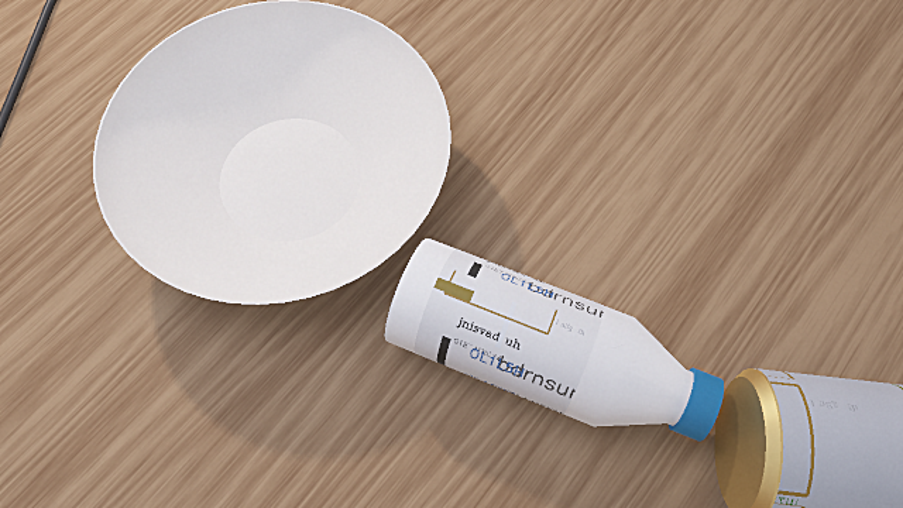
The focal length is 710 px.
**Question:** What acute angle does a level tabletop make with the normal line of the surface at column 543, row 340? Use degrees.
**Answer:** 75°

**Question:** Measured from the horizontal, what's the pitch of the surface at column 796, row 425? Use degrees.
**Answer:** 6°

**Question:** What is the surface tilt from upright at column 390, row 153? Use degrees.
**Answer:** 56°

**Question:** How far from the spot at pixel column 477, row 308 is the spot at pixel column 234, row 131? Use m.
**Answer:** 0.185 m

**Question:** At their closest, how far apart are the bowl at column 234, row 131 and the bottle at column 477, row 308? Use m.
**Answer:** 0.006 m

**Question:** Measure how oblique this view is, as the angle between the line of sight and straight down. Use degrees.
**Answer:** 23°

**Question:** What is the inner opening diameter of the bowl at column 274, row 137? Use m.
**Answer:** 0.175 m

